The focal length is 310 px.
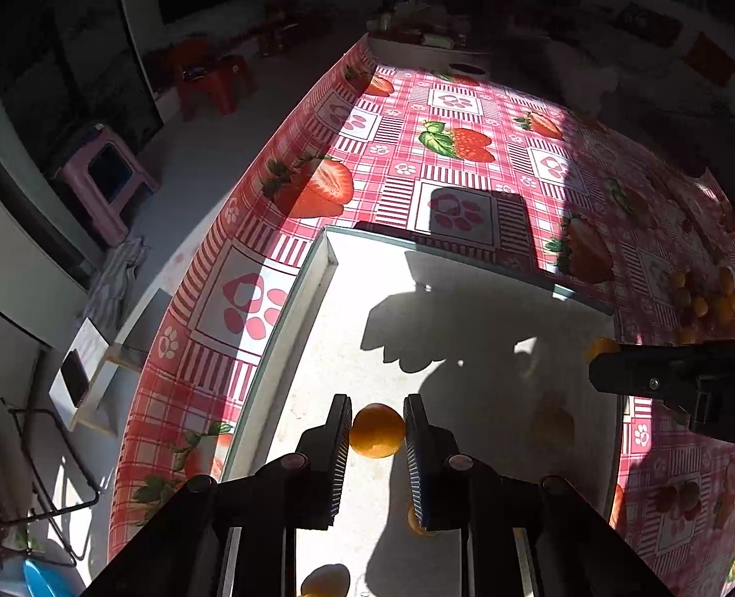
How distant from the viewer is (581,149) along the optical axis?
0.323m

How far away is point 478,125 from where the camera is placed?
12.65 inches

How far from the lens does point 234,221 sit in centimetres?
18.6

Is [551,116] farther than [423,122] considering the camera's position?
Yes

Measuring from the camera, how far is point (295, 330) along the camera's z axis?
180mm

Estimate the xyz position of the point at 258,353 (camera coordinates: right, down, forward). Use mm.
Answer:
(-67, 33, 178)

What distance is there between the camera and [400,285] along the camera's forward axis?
0.201m

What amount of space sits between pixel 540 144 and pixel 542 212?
0.139 meters

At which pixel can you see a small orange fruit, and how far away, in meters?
(377, 430), 0.106 meters

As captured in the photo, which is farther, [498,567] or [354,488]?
[354,488]

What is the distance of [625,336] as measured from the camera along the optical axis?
0.186 m

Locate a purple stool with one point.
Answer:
(102, 183)

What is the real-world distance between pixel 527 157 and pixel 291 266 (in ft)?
0.944

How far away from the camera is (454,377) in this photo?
171mm

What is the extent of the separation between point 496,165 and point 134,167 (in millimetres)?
1374

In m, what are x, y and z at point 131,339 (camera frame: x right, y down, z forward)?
(-0.764, 0.115, 0.774)

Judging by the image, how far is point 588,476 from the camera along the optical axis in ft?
0.422

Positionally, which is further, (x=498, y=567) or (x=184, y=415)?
(x=184, y=415)

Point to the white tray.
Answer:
(320, 278)

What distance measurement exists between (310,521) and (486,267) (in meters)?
0.162
